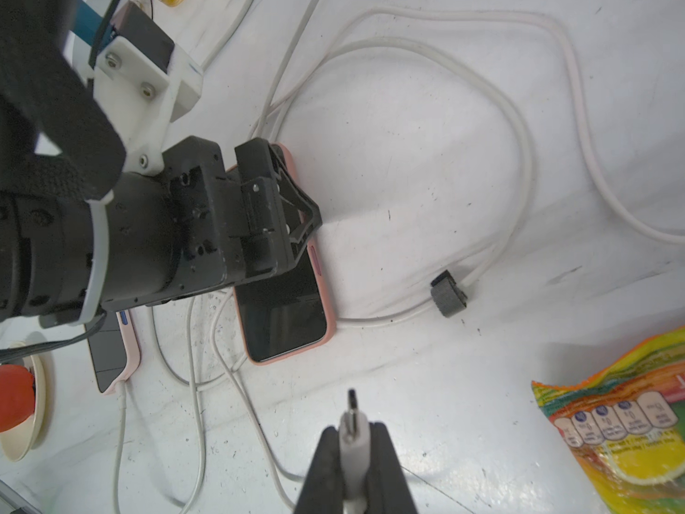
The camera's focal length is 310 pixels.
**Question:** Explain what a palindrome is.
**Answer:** A palindrome is a word or phrase that reads the same forwards and backwards.

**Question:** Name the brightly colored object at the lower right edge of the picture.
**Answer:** A yellow and green snack bag

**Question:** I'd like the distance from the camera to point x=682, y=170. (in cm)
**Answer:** 13.6 centimeters.

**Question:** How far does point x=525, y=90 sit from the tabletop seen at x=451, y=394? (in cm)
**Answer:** 16.7 centimeters.

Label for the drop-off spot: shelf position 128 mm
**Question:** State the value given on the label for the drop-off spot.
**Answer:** The drop-off spot's label gives 128 mm.

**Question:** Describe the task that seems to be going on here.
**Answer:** A robot arm seems to be handling a phone among some charging cables.

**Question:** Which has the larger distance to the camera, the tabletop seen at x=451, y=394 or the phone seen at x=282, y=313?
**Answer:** The phone.

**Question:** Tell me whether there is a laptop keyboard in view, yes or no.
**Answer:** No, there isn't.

